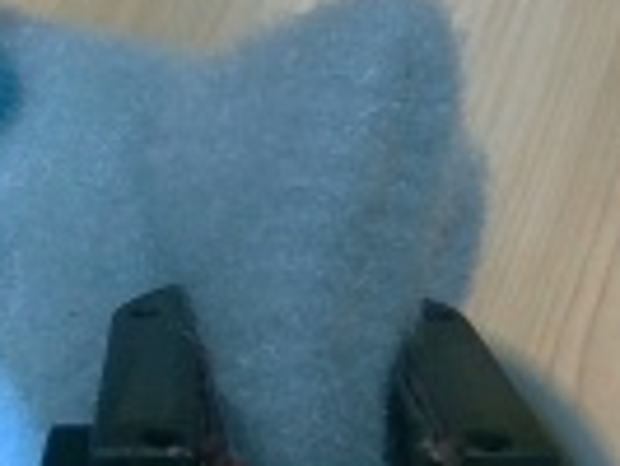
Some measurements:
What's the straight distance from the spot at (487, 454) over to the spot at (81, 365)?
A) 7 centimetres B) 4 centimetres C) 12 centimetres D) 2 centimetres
B)
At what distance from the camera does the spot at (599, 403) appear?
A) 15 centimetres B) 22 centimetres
B)
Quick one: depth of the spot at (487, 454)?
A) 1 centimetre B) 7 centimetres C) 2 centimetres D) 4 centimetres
B)
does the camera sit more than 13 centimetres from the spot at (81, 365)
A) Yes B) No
B)
